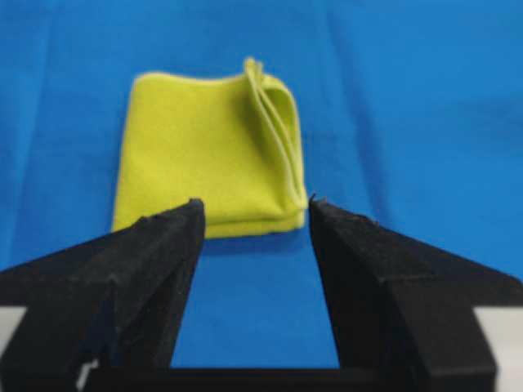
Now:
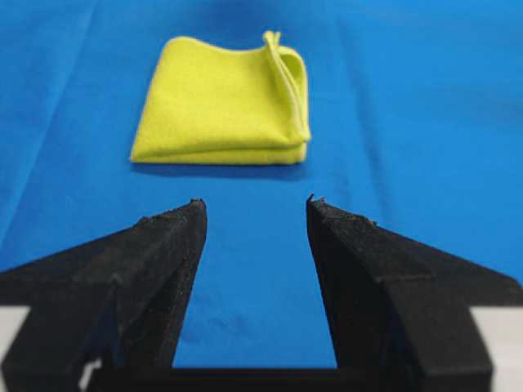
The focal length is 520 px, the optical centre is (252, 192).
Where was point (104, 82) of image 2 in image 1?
[72, 132]
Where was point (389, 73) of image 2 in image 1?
[391, 89]
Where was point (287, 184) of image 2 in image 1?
[285, 256]
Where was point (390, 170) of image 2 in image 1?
[399, 229]
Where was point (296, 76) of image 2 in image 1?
[285, 118]
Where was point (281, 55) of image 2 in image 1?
[266, 91]
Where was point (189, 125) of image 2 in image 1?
[170, 196]
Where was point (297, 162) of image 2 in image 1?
[295, 228]
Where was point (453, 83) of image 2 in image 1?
[466, 98]
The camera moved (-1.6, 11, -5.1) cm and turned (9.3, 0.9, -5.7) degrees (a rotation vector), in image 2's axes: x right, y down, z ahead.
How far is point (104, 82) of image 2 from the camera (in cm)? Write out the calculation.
Match in image 1: (72, 132)
Lens distortion: small
Corrected for the turn = (72, 132) rotated by (-9.3, -0.9, 5.7) degrees = (67, 199)
Shift in y = 199 - 82 = 117 px
Pixels from centre = 199 - 192 = 7 px
Depth = (focal length × move down - pixels from centre × move ahead) / shift = (520 × 11 - 7 × (-5.1)) / 117 = (5720 - (-35.7)) / 117 = 5755.7 / 117 = 49.2 cm
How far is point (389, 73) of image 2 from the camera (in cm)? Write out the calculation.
Match in image 1: (391, 89)
Lens distortion: small
Corrected for the turn = (391, 89) rotated by (-9.3, -0.9, 5.7) degrees = (385, 188)
Shift in y = 188 - 73 = 115 px
Pixels from centre = 188 - 192 = -4 px
Depth = (focal length × move down - pixels from centre × move ahead) / shift = (520 × 11 - (-4) × (-5.1)) / 115 = (5720 - 20.4) / 115 = 5699.6 / 115 = 49.6 cm
